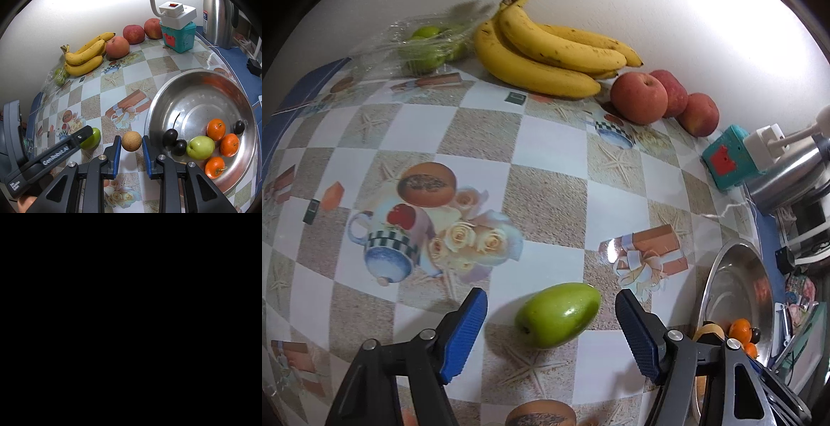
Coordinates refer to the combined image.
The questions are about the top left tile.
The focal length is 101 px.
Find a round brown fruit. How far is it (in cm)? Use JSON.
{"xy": [132, 141], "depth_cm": 11.5}
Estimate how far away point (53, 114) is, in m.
0.300
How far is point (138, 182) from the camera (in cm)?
14.8
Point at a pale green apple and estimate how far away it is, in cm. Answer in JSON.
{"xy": [200, 147], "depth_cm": 10.6}
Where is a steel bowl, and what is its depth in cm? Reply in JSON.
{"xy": [204, 91], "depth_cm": 15.9}
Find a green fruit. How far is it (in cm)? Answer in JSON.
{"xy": [93, 139], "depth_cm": 17.8}
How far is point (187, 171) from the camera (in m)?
0.061
